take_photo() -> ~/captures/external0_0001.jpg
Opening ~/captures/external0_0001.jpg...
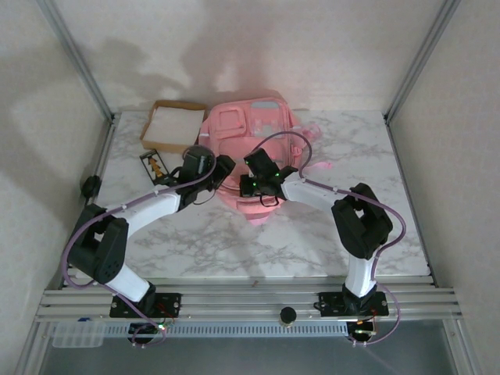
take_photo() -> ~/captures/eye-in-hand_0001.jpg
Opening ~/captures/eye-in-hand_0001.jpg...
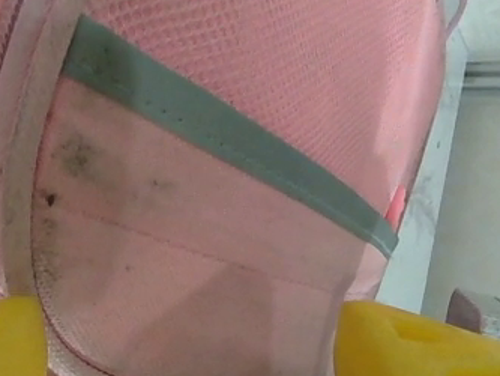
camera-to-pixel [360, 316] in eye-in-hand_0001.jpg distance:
9cm
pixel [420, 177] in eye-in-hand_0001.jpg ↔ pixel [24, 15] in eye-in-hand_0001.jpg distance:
60cm
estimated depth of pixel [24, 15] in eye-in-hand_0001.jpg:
9cm
